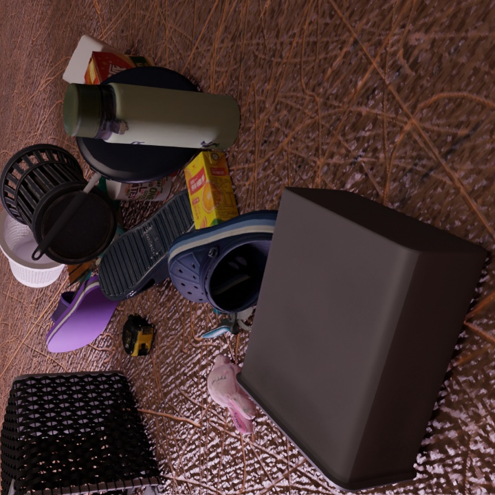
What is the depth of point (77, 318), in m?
1.278
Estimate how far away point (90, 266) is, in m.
1.331
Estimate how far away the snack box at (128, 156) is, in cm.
104.1
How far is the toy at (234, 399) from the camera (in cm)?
83.1
